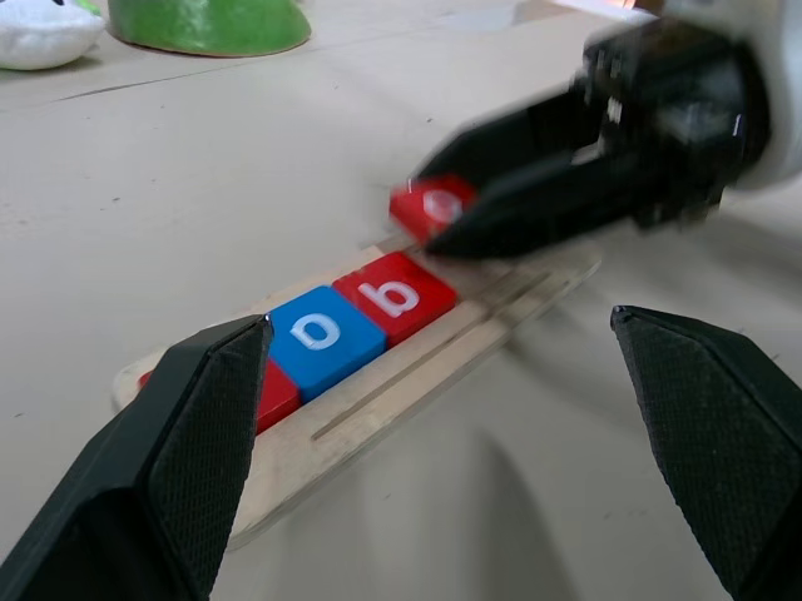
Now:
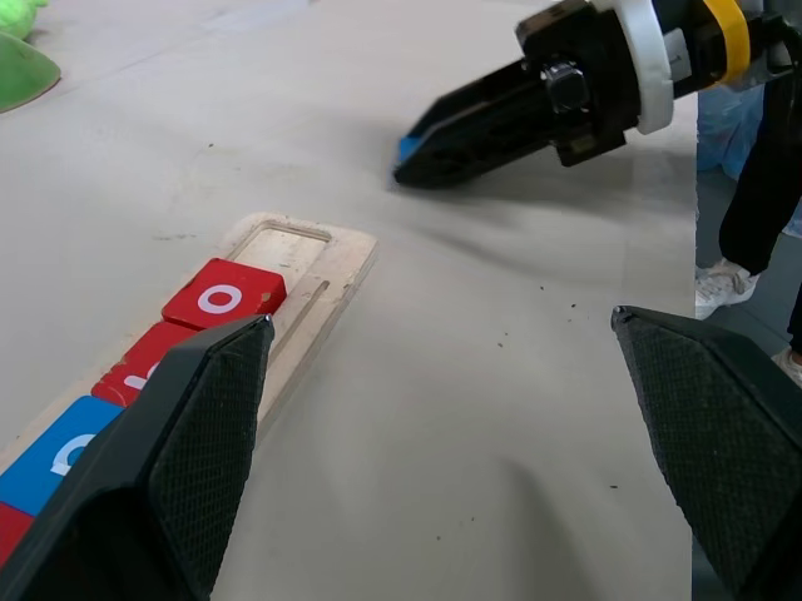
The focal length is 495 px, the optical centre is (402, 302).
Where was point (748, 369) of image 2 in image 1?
on the gripper
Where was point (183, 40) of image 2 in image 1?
[413, 29]
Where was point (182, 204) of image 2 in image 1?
[399, 163]
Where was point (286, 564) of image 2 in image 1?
[458, 484]
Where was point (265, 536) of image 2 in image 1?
[442, 455]
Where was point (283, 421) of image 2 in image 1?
[469, 367]
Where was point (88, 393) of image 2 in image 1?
[308, 289]
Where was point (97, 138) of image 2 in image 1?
[333, 91]
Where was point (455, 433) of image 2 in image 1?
[631, 432]
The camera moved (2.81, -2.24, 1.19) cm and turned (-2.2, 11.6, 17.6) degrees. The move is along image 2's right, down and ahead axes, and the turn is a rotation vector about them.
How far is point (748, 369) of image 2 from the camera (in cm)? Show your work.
In image 1: it moves with the camera, so can't triangulate
Estimated depth ~ 6.8 cm
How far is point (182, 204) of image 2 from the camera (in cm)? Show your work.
In image 1: (399, 163)
Lens distortion: small
Corrected for the turn = (399, 163) rotated by (2.2, -11.6, -17.6) degrees = (251, 161)
Parallax in x = 251 - 182 = 69 px
Pixels from centre = 251 - 402 = -151 px
Depth = (focal length * move right - pixels from centre * move ahead) / parallax = (495 * 2.81 - (-151) * 1.19) / 69 = (1390.95 - (-179.69)) / 69 = 1570.64 / 69 = 22.8 cm
